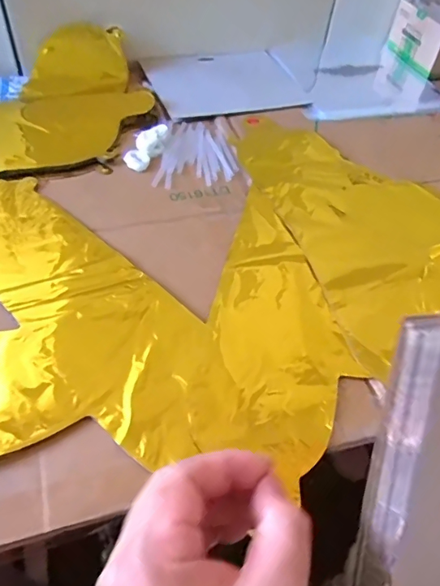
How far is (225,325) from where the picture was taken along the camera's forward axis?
1.244 feet

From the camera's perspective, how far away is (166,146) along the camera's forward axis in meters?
0.533

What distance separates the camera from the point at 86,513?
286 mm

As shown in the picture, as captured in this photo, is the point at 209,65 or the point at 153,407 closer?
the point at 153,407

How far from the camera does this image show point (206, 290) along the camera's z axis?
1.322 ft

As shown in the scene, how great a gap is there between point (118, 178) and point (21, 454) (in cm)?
29.8

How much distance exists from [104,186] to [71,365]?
0.220m

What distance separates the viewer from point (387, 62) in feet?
2.582

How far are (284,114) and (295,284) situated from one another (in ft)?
0.951

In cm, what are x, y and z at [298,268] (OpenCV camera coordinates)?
(7.2, -2.3, 43.0)

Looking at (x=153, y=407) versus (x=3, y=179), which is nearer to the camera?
(x=153, y=407)

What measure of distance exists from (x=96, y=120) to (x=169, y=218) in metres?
0.182

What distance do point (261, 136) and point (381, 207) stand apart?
0.168 meters

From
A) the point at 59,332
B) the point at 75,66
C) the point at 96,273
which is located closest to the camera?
the point at 59,332

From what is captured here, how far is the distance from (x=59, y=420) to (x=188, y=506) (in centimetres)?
17.2

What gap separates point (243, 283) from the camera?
411 millimetres

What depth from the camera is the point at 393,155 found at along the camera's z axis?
0.597m

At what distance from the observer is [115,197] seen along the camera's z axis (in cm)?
47.7

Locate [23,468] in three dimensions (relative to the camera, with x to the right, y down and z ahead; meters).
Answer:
(-0.126, 0.113, 0.299)

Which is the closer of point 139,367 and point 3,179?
point 139,367

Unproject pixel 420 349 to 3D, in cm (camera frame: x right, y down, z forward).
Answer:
(7.1, 2.0, 16.6)

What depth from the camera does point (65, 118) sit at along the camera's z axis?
54.1 cm

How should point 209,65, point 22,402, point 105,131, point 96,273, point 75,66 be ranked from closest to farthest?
point 22,402, point 96,273, point 105,131, point 75,66, point 209,65
